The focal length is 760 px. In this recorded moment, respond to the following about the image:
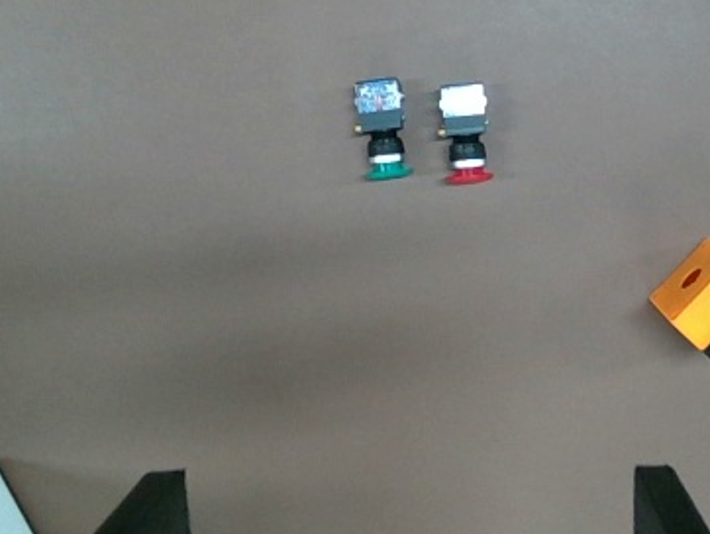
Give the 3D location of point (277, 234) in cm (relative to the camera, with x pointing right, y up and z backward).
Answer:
(-6.3, 2.8, -65.3)

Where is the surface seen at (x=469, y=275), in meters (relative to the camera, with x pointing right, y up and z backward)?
(0.097, -0.007, -0.638)

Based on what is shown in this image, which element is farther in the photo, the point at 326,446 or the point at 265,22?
the point at 326,446

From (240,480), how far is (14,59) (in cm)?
40.4

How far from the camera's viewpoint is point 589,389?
2.118ft

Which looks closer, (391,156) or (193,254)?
(391,156)

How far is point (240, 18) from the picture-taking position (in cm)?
61.6

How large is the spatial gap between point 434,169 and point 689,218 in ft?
0.71

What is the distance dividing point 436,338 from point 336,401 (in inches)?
4.10

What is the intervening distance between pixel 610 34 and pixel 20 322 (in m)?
0.56

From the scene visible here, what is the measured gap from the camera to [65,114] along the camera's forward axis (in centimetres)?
65.6

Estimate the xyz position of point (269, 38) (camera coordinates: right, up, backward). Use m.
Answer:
(-0.068, 0.185, -0.617)

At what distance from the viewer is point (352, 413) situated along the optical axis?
0.68m

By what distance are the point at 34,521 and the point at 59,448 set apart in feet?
0.25

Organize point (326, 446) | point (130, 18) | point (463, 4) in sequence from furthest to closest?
point (326, 446), point (130, 18), point (463, 4)

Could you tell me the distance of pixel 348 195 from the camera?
637mm

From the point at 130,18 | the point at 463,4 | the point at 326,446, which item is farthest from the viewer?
the point at 326,446

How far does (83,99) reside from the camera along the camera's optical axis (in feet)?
2.13

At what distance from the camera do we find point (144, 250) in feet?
2.20

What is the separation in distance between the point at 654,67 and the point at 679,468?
349 mm

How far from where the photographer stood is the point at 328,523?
2.319 ft

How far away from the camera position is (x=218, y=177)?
649 mm

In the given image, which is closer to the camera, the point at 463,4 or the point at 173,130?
the point at 463,4
